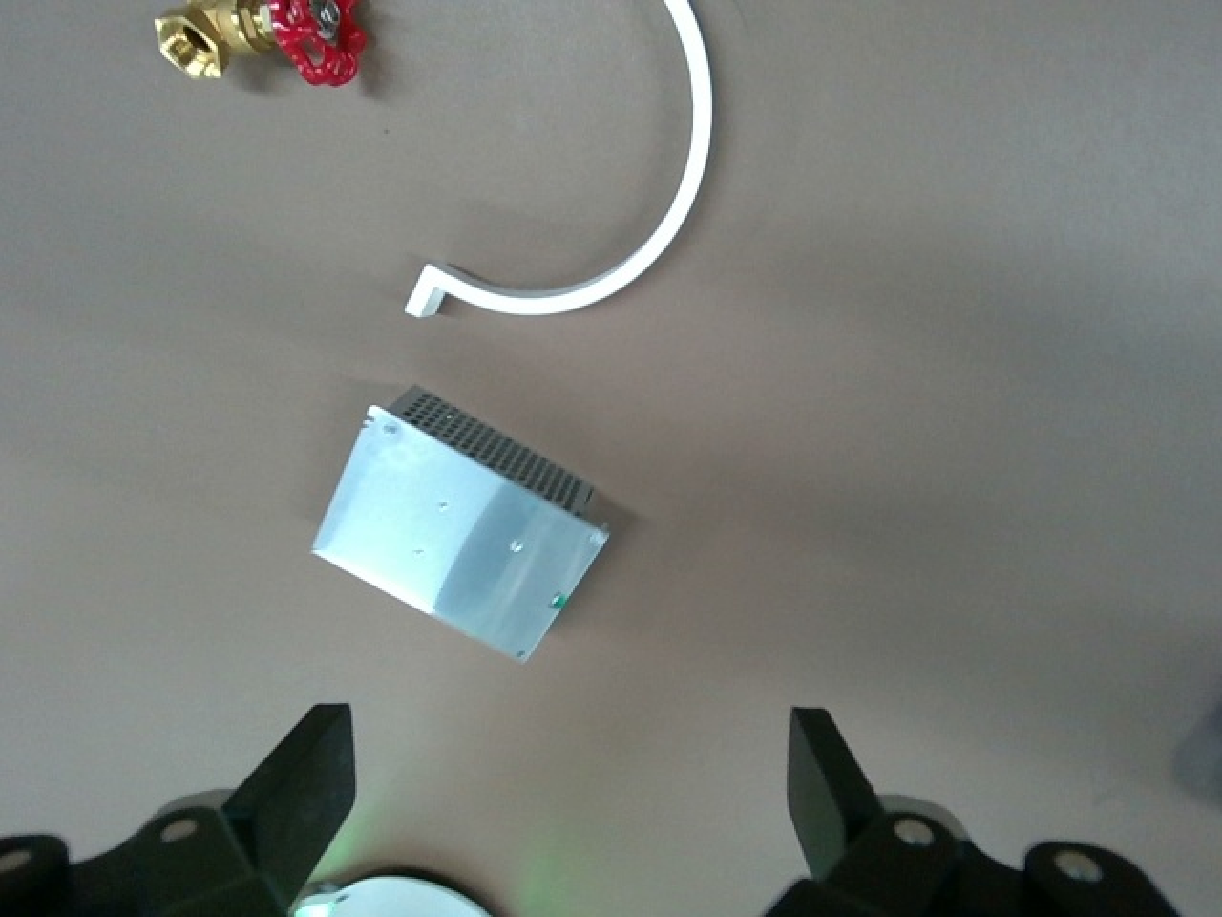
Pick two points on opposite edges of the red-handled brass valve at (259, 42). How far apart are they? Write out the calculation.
Real size ≈ 8.1 cm
Edge pixels: (159, 42), (365, 42)
Size in pixels = 365 - 159 = 206 px
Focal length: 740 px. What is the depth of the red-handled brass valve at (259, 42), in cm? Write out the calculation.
Distance from the camera = focal length · real size / size in pixels = 740 · 8.1 / 206 = 29.1 cm
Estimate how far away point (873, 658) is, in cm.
41.8
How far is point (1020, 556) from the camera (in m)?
0.38
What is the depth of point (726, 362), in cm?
35.6
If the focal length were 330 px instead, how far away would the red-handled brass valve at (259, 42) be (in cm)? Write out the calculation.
Distance from the camera = focal length · real size / size in pixels = 330 · 8.1 / 206 = 13.0 cm
